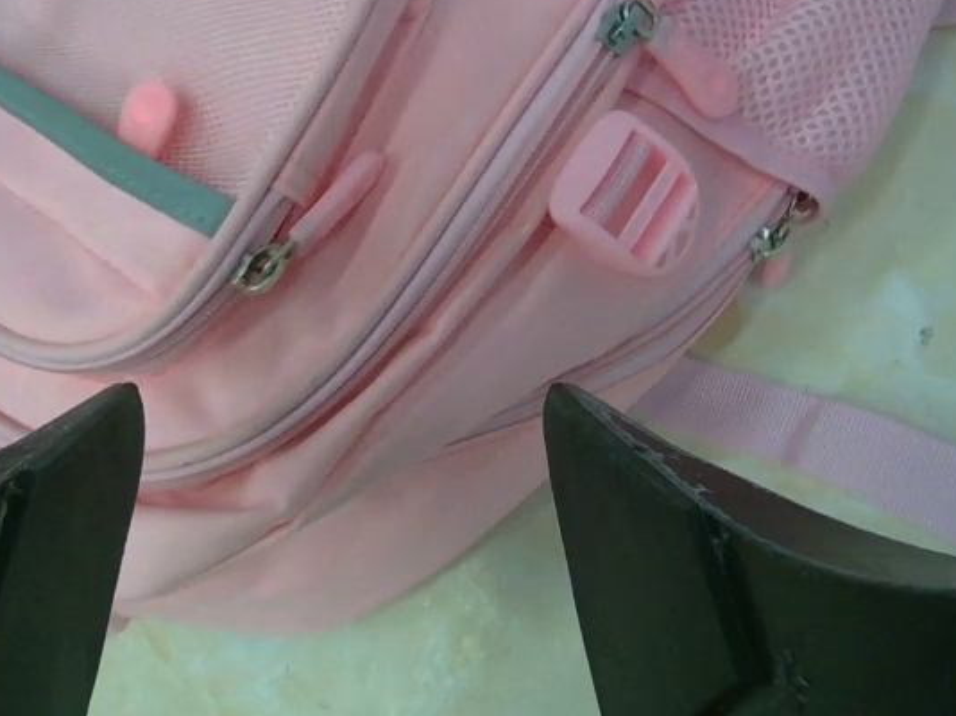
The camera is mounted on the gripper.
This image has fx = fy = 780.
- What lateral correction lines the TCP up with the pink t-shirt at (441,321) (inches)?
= No pink t-shirt in this image.
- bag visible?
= Yes.
